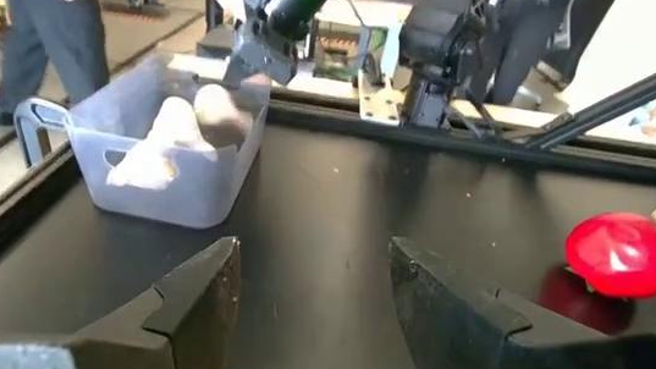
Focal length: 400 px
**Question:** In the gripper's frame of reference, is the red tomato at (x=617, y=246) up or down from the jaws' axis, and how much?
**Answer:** Down 8.3 cm

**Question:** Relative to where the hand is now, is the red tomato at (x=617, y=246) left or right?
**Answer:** Right

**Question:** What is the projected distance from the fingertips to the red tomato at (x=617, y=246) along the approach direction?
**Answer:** 16.2 cm

